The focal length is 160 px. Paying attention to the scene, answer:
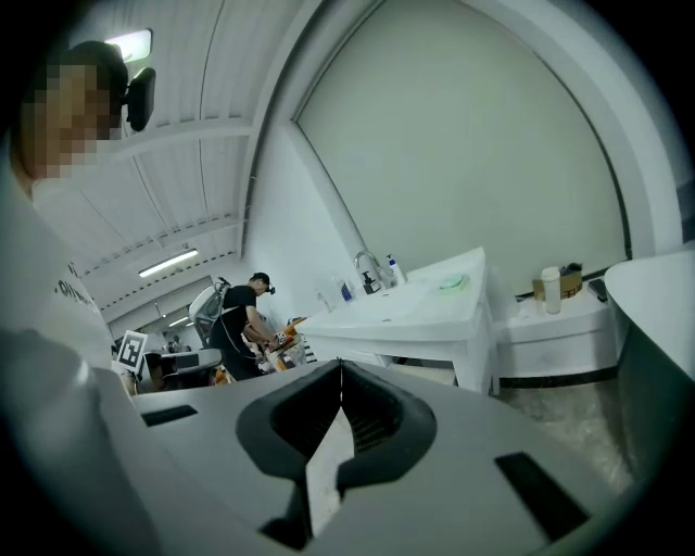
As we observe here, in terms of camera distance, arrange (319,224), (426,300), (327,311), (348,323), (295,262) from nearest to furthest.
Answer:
(426,300)
(348,323)
(327,311)
(319,224)
(295,262)

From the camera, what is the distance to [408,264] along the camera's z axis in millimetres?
1039

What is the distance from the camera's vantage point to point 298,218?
4.766 ft

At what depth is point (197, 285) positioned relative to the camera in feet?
11.053

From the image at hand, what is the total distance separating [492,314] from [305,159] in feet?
5.328

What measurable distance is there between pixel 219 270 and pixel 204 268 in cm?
40.5

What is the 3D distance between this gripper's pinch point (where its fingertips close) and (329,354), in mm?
849

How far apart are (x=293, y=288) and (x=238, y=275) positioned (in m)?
2.704

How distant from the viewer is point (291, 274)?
2032mm

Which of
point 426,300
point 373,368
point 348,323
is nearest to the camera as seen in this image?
point 373,368

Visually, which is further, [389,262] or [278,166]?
[278,166]

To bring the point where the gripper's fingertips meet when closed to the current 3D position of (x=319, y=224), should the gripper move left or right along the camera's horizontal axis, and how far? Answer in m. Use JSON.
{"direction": "left", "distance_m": 0.191}

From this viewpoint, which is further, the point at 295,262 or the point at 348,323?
the point at 295,262

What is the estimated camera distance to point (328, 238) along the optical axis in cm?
123.4

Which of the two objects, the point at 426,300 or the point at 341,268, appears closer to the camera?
the point at 426,300

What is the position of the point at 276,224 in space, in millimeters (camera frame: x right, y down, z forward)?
(-827, -668, 1845)

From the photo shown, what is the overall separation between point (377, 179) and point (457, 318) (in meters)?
0.986

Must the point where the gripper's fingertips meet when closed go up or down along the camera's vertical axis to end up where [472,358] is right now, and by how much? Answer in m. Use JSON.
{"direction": "down", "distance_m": 0.134}

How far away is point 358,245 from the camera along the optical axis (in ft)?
3.942

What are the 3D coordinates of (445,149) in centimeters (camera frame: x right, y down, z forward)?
(50.4, -65.1, 61.5)

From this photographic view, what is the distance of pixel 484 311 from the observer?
22.11 inches

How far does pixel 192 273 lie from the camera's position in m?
3.262

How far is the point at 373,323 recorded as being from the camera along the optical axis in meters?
0.484

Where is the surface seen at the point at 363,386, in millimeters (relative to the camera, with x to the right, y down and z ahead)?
(11, 62, 85)

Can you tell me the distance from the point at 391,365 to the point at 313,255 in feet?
3.861

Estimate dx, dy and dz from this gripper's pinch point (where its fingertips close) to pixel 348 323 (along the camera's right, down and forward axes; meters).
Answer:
(0.019, 0.113, 0.506)

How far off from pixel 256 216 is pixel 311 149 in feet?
4.969
